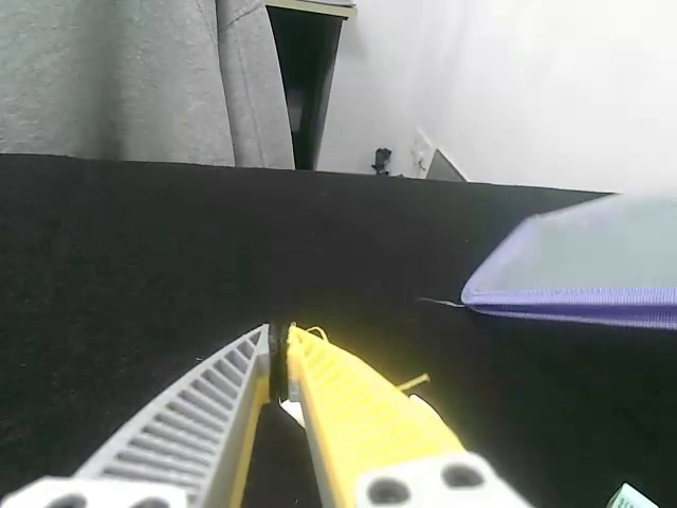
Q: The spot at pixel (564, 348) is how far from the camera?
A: 32.8 centimetres
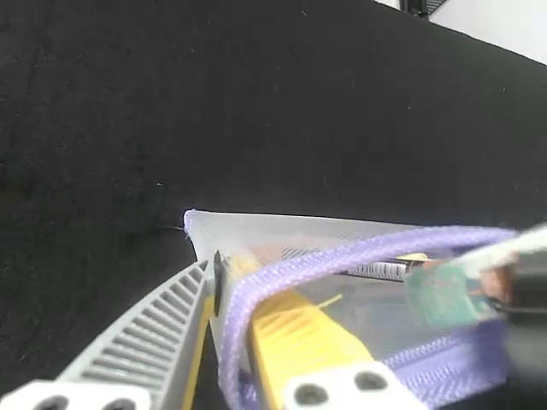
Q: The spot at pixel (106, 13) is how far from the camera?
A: 30.9 centimetres
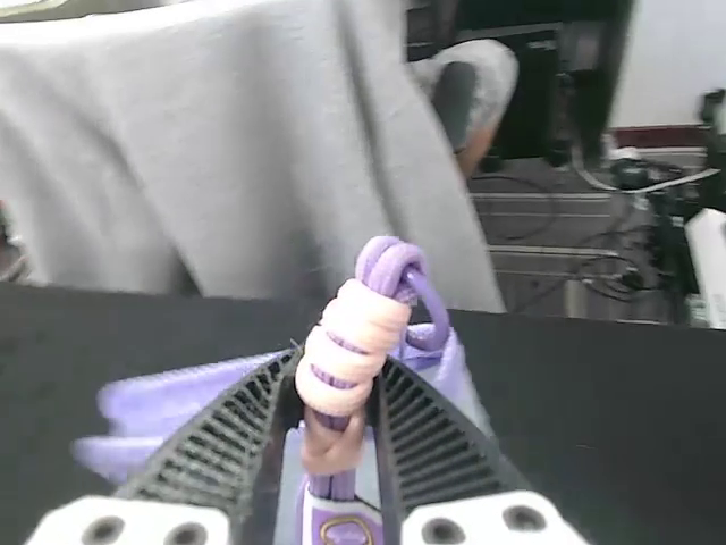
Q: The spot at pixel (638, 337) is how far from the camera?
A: 38.6 centimetres
